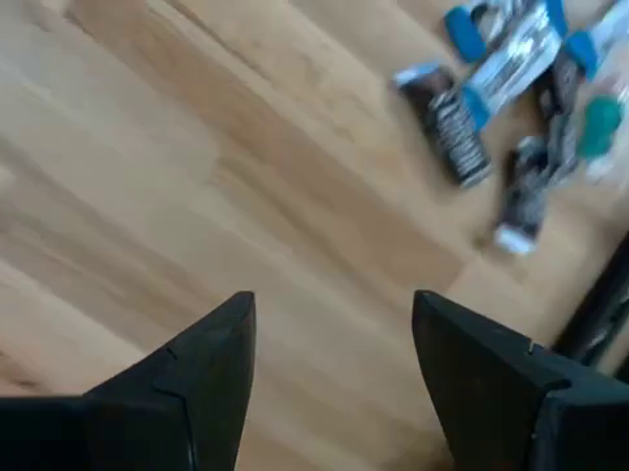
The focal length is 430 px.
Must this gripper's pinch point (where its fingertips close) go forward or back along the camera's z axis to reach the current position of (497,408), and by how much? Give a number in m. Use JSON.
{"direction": "back", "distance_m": 0.039}

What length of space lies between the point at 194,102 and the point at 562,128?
0.235 m

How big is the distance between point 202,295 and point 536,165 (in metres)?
0.230

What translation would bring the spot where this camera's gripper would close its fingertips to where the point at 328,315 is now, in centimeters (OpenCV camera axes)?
(0.2, 3.3, 16.3)

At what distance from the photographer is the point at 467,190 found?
0.286 meters

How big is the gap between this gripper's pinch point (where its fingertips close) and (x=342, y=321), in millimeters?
169

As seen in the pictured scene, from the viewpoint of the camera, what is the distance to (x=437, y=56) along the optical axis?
0.278 metres

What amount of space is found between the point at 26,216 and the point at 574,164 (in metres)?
0.343

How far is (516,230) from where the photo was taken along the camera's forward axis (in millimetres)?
282

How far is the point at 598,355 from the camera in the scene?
0.290 meters

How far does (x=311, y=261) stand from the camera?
26.9cm

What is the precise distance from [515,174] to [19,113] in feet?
1.006

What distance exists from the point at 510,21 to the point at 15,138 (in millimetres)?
308

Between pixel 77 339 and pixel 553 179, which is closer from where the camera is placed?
pixel 77 339

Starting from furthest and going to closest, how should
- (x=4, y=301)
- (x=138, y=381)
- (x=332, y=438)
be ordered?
(x=332, y=438)
(x=4, y=301)
(x=138, y=381)

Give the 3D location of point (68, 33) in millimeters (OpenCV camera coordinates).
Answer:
(-141, -116, 237)

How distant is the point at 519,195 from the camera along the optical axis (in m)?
0.282

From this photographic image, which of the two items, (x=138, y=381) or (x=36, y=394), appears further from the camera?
(x=36, y=394)

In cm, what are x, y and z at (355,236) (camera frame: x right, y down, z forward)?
(2.6, 0.0, 27.4)

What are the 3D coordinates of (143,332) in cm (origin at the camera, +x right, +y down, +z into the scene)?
(-10.3, 5.9, 25.2)

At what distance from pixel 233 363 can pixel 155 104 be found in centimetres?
21.0

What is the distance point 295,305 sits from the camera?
26.8 centimetres

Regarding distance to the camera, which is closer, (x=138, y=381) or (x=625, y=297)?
(x=138, y=381)

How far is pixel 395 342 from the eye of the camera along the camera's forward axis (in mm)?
282

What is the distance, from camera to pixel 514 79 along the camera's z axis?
271 millimetres

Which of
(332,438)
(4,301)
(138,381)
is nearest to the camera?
(138,381)

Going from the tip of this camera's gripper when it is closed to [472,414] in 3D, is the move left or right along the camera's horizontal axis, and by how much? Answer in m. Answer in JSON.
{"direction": "right", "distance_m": 0.022}
